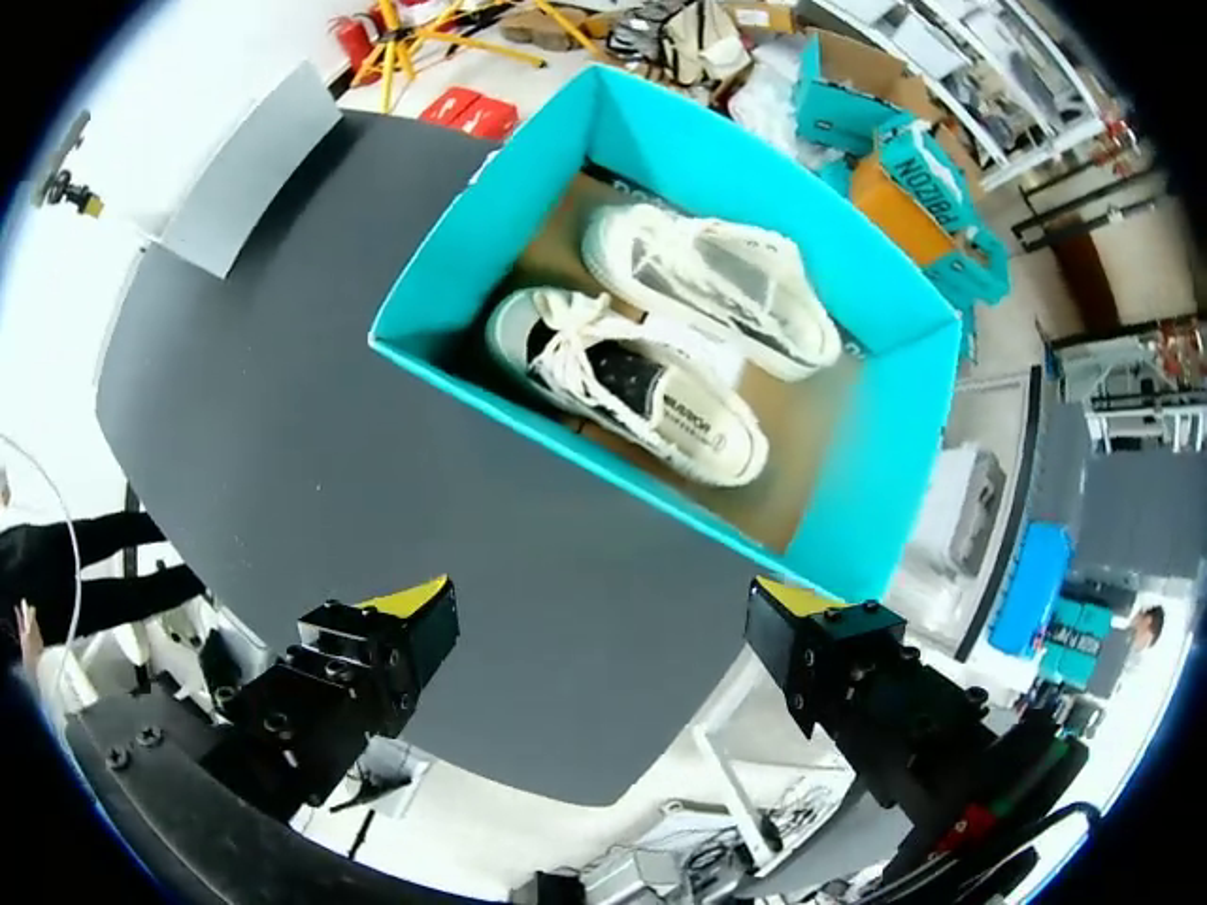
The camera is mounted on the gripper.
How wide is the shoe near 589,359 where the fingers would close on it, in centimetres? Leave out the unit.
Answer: 7.7
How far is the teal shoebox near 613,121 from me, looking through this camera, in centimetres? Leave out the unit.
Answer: 26.9
